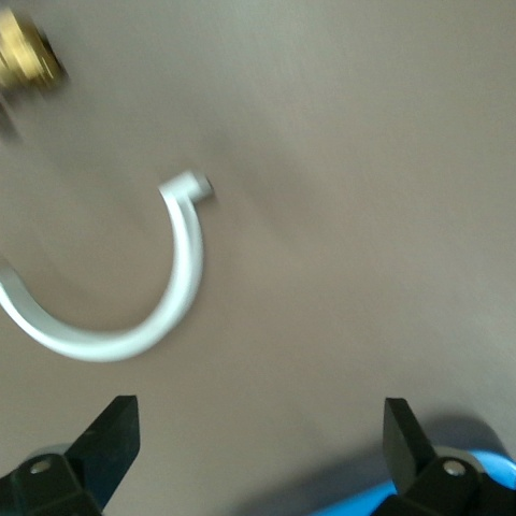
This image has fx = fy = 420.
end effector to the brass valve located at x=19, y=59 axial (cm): 12.5
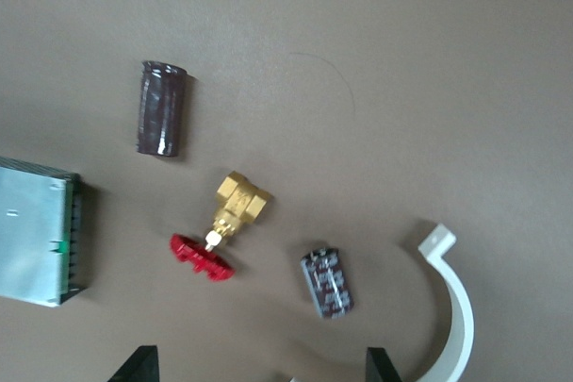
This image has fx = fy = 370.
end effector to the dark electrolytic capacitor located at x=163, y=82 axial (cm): 9.6
